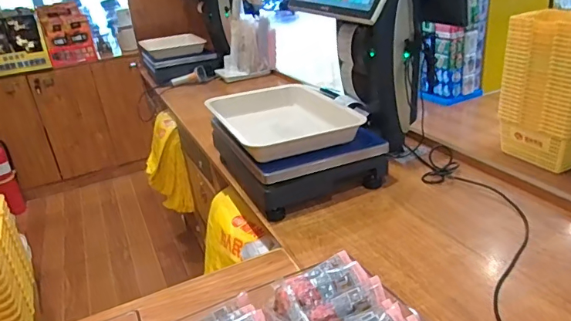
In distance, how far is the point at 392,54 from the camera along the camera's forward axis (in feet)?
2.987

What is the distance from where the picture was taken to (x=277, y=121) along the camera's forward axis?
0.936 metres

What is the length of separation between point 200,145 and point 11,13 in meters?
1.825

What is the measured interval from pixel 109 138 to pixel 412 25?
218.4cm

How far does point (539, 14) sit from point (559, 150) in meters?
0.726

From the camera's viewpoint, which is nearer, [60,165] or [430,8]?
[430,8]

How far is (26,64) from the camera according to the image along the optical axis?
234.8cm

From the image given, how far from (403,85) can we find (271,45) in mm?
992

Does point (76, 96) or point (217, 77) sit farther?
point (76, 96)

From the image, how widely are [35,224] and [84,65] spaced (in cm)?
91.5

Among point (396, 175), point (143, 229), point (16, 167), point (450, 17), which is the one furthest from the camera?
point (16, 167)

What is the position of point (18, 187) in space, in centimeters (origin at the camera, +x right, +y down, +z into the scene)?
(-148.7, 14.9, 245.1)

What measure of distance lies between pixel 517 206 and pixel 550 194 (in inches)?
2.99

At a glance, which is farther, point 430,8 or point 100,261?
point 100,261

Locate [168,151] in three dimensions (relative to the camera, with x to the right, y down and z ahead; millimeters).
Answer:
(-416, -32, 1562)

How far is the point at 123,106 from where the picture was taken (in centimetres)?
267.9

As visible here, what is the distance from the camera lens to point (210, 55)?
1873 millimetres

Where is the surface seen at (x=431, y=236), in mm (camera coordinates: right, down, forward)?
(250, 130, 751)

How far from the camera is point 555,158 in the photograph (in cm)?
239.7

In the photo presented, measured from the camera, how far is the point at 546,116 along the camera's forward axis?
235.6 centimetres

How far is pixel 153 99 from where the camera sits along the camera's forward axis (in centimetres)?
212.7

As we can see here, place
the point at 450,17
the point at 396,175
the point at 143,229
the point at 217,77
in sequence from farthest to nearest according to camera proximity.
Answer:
the point at 143,229 → the point at 217,77 → the point at 396,175 → the point at 450,17

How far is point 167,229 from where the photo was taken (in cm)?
218.1
